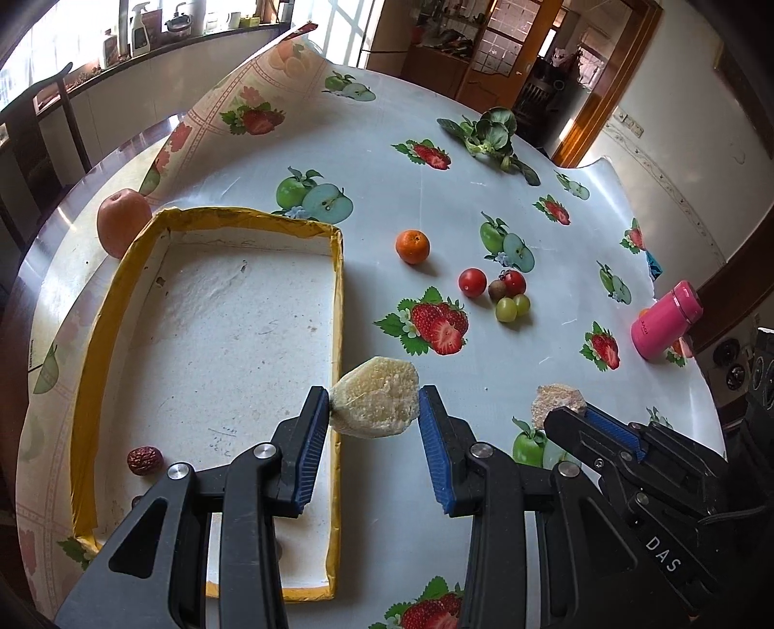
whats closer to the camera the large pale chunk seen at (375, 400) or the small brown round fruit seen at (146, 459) The large pale chunk.
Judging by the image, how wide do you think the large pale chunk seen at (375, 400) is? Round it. 4 centimeters.
